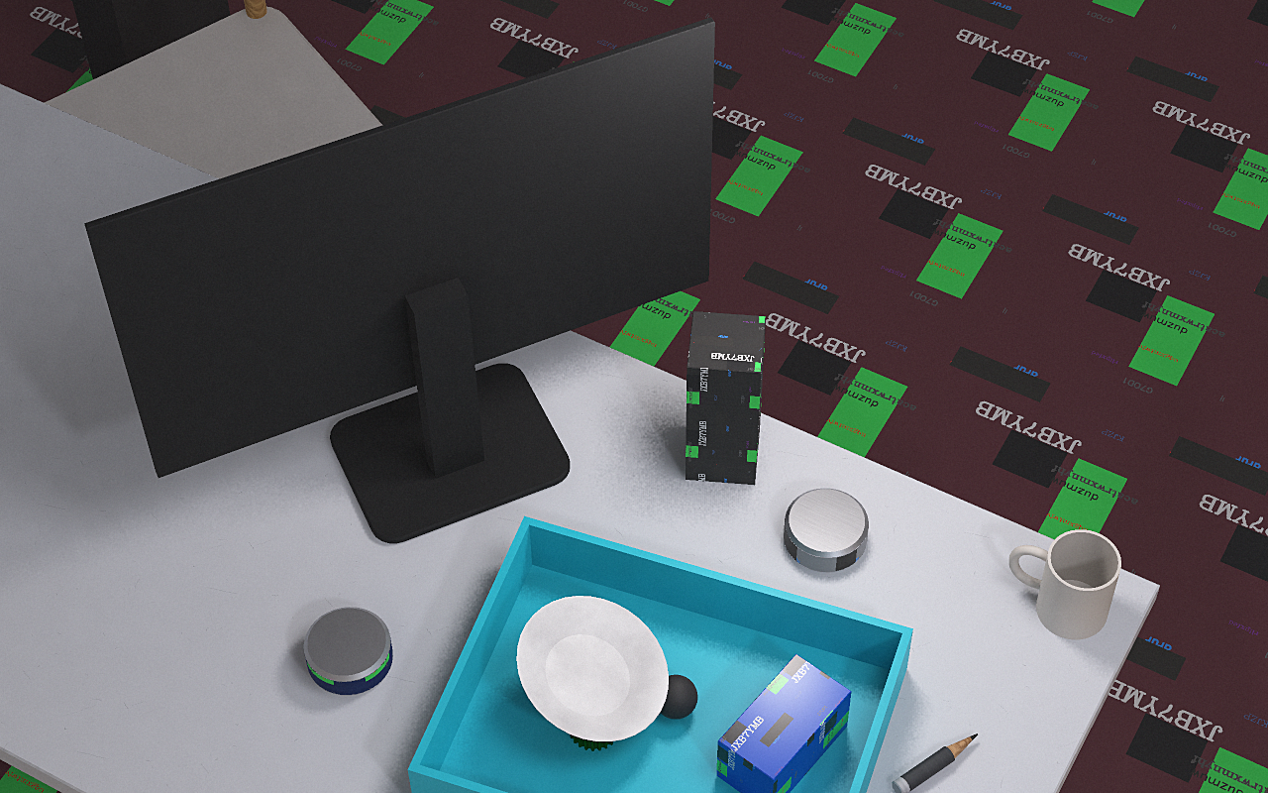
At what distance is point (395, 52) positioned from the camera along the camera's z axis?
12.556ft

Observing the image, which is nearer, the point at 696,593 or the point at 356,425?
the point at 696,593

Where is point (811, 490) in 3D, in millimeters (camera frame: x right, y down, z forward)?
(182, 96, 2469)

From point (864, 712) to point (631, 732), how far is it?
23.6 cm

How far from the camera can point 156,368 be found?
2234mm

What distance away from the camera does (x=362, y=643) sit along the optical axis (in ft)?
7.74

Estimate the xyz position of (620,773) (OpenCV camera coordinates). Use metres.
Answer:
(-0.013, 0.360, 2.306)

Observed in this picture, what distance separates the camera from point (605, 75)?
2.20m

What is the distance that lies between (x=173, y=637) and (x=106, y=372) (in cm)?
35.4

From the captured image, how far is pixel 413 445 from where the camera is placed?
253.4 cm

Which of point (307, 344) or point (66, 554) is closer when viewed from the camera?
point (307, 344)

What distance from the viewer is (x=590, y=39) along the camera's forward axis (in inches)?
151.20

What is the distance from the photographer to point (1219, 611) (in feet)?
10.45

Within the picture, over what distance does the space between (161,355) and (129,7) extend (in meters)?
1.47

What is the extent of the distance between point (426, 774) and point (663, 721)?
25.0 cm

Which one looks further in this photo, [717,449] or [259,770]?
[717,449]

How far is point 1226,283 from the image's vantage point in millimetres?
3523
